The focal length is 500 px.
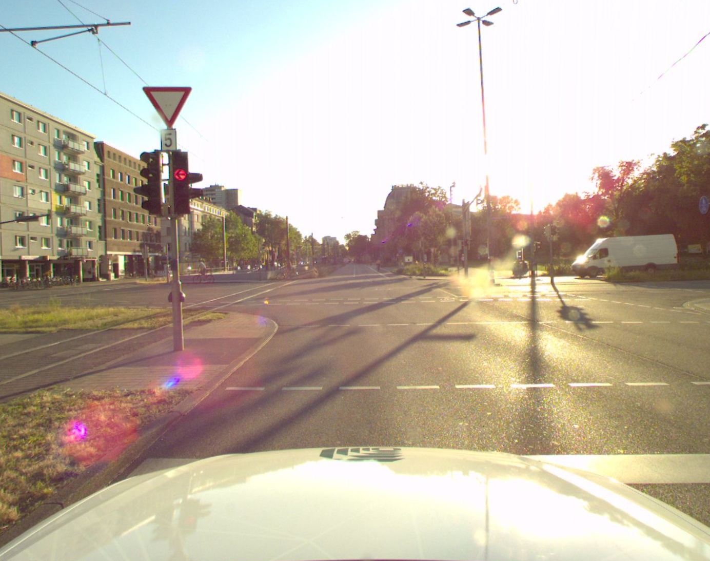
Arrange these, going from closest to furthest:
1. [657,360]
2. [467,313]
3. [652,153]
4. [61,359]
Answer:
[657,360]
[61,359]
[467,313]
[652,153]

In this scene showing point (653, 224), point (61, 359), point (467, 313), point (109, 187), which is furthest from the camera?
point (109, 187)

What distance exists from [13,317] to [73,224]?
198ft

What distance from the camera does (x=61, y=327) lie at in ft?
41.9

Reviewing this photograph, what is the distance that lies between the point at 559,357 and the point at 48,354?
8.87m

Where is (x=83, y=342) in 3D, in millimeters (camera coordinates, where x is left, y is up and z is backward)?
(5786, -1279, -10644)

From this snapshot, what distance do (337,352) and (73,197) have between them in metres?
71.1

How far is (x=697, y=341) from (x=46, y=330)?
14.1 metres

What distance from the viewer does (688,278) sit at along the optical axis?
2589 centimetres

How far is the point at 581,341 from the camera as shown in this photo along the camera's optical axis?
29.7 feet

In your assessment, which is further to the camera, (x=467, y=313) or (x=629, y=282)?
(x=629, y=282)

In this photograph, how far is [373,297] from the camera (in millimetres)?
20331

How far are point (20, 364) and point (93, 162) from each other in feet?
240

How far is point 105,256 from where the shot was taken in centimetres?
7461

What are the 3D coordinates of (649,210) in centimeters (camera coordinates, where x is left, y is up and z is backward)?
(-4145, 976, -6981)

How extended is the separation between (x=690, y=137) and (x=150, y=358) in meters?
50.3

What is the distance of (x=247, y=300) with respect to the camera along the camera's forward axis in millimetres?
21270

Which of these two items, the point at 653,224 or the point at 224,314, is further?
the point at 653,224

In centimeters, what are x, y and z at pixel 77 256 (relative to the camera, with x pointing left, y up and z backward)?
(3668, 323, -6558)

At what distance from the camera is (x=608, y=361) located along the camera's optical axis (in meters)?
7.31

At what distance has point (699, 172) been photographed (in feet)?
140

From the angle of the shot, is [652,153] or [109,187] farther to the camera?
[109,187]

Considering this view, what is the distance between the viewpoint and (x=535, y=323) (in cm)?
1156
